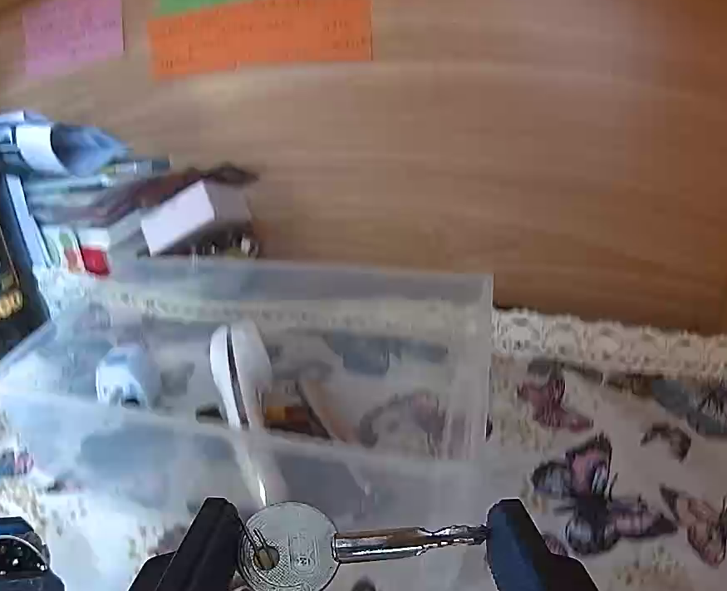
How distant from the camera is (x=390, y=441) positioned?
10.86 inches

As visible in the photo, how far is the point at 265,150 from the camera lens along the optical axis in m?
0.434

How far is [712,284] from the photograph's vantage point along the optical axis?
0.367 meters

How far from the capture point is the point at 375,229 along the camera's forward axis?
44.0 cm

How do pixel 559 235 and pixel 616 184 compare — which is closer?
pixel 616 184

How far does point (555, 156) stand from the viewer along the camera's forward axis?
373mm

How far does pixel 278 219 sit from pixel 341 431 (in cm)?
23.6

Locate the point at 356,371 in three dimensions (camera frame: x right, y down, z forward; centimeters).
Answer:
(-0.5, 5.0, 33.9)

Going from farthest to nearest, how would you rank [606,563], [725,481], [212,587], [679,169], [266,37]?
[266,37] > [679,169] > [725,481] > [606,563] > [212,587]

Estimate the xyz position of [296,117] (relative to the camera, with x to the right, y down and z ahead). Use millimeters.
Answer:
(-56, -152, 415)

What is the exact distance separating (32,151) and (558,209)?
0.428 m

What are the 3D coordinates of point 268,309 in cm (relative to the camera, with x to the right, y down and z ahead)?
(-7.2, 1.0, 38.7)

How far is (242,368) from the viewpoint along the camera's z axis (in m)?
0.283

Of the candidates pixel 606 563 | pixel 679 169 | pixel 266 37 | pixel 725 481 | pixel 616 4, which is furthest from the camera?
pixel 266 37

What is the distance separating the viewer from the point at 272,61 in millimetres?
396

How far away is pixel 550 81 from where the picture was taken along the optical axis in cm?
34.8

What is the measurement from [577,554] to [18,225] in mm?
469

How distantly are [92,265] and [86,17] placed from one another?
0.261 m

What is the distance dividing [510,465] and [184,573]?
21.2 cm

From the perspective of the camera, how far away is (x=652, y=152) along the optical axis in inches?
13.58

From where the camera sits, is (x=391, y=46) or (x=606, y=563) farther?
(x=391, y=46)

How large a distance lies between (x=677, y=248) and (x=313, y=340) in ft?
1.001

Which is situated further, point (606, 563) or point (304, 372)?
point (304, 372)
